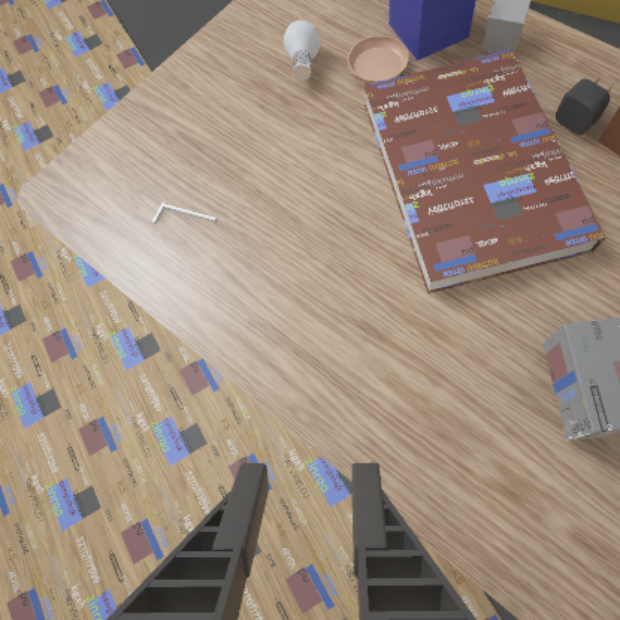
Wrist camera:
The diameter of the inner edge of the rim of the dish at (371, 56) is 5.3 cm.
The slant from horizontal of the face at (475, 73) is 0 degrees.
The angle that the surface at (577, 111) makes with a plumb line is 1 degree.
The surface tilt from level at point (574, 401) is 90 degrees.
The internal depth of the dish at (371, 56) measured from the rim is 0.7 cm.
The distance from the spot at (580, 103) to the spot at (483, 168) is 9.5 cm.
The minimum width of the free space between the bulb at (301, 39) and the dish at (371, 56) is 2.8 cm.
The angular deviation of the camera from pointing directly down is 25 degrees.
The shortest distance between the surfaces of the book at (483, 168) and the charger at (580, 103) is 1.7 cm.
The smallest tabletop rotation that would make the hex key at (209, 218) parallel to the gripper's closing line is 19 degrees.
